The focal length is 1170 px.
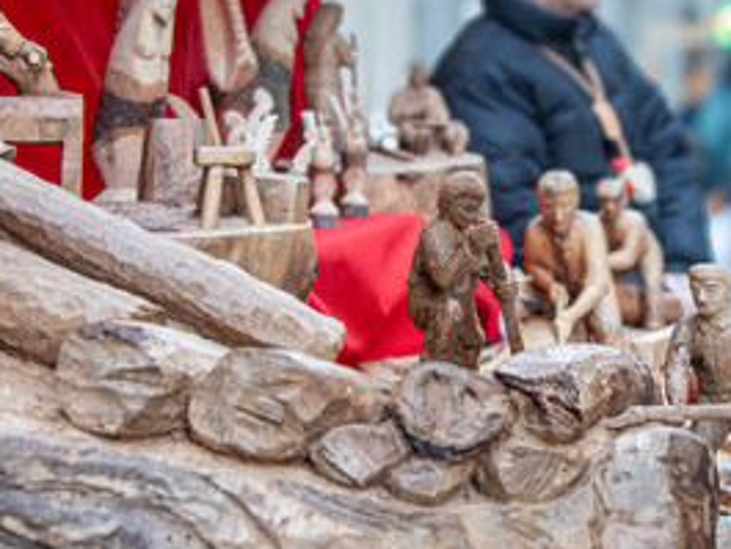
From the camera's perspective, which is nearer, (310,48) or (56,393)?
(56,393)

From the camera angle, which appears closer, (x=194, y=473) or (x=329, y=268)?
(x=194, y=473)

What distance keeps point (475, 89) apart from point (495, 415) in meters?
1.91

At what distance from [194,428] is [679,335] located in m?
0.86

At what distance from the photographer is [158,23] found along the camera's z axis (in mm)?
2330

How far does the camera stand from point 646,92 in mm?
3746

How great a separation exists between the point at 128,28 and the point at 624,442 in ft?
4.33

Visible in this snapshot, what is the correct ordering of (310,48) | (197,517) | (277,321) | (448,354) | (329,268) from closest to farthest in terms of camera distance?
(197,517) < (277,321) < (448,354) < (329,268) < (310,48)

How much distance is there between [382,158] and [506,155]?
1.29ft

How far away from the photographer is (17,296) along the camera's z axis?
1.64 m

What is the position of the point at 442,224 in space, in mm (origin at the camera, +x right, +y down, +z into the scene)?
(136, -87, 2039)

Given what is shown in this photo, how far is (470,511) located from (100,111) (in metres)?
1.22

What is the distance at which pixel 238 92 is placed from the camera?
2.76 meters

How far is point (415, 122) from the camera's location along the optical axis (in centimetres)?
314

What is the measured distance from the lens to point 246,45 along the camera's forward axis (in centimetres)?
278

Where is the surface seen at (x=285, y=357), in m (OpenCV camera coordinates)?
(-0.10, 0.11, 1.53)

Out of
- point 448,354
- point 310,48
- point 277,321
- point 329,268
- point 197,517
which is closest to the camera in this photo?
point 197,517

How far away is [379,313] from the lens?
8.24ft

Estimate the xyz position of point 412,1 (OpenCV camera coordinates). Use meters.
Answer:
(0.30, -1.73, 7.34)

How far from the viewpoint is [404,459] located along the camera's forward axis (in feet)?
5.03

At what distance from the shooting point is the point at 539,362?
64.2 inches

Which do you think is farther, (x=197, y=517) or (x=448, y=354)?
(x=448, y=354)

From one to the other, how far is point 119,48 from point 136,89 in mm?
99
